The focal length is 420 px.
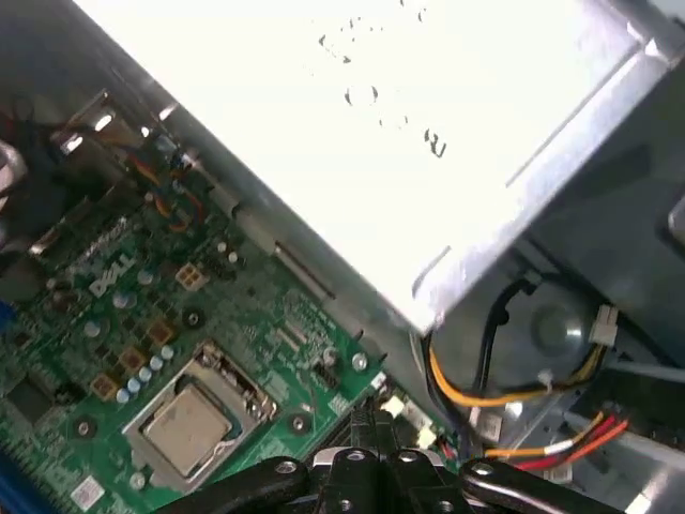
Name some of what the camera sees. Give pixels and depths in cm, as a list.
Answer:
- cpu [187, 428]: 20.2 cm

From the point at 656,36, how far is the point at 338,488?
4.60 inches

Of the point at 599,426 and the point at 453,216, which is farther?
the point at 599,426

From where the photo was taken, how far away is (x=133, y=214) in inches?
8.60

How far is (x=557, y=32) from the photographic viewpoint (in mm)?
86

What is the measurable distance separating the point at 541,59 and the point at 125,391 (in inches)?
8.40

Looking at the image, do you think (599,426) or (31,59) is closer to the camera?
(31,59)

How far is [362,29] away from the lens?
8.5 centimetres

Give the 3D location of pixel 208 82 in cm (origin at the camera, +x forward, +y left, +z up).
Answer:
(8.3, 2.6, 3.5)

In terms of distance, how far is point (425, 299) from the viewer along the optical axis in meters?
0.079

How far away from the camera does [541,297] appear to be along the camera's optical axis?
23.1 centimetres

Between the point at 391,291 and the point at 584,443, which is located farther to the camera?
the point at 584,443

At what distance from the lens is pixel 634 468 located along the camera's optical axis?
0.621 ft

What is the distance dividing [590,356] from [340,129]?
0.200 meters

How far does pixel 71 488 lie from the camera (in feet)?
0.665

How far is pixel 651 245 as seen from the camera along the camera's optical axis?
160mm

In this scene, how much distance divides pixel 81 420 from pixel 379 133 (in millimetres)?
211

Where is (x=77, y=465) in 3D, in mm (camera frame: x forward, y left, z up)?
(204, 129, -99)
